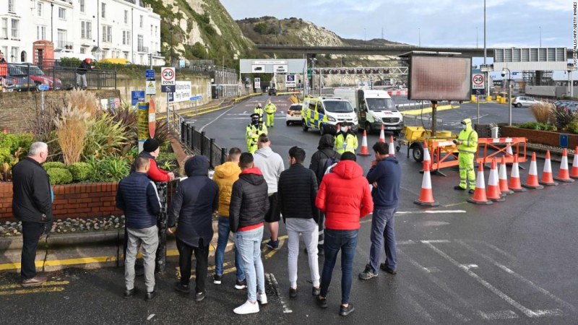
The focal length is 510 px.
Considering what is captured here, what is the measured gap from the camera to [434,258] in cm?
741

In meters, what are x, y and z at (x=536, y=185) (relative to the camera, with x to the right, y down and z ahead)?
(6.30, 0.58, 12.98)

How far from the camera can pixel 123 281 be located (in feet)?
21.2

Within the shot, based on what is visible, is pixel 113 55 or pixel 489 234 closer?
pixel 489 234

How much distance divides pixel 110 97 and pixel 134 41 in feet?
172

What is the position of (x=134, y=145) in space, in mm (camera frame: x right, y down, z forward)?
(-3804, -419, 12562)

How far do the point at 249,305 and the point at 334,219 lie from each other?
4.35 ft

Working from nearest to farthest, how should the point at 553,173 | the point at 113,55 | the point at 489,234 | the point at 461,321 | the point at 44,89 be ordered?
the point at 461,321 < the point at 489,234 < the point at 553,173 < the point at 44,89 < the point at 113,55

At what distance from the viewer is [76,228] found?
7.54 meters

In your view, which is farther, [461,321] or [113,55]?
[113,55]

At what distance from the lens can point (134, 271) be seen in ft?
19.6

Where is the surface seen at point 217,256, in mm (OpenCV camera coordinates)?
(-908, 1192, 6438)

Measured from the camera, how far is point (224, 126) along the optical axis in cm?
3122

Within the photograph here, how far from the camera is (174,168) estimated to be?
11.3 meters

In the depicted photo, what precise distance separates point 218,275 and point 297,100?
174 ft

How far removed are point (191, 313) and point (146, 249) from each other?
36.6 inches

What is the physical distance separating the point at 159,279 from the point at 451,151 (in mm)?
11613

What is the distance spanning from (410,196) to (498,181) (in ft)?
7.12

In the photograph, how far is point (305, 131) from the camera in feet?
93.3

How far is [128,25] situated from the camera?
227ft

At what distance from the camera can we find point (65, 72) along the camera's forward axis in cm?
2272

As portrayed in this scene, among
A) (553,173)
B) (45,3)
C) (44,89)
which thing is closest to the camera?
(553,173)

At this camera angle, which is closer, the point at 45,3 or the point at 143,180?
the point at 143,180
